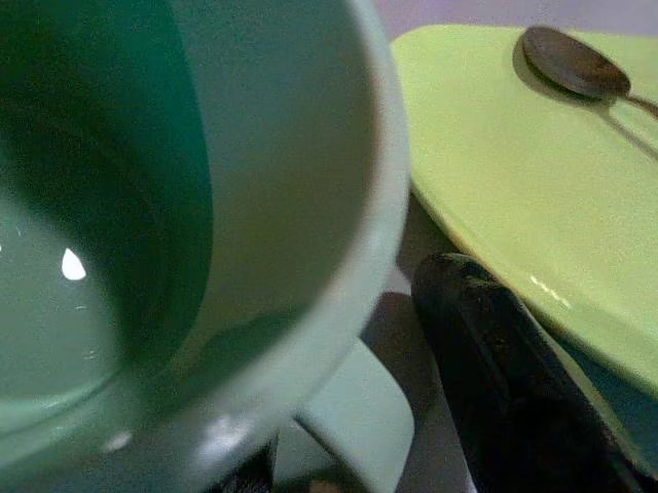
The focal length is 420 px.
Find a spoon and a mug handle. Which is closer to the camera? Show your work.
Spoon: pixel (574, 66), depth ≈ 17.1 cm
Mug handle: pixel (360, 418), depth ≈ 6.6 cm
Compare the depths: 6.6 < 17.1
Closer to the camera: mug handle
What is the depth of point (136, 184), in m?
0.095
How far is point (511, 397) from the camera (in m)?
0.061
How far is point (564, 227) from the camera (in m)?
0.122
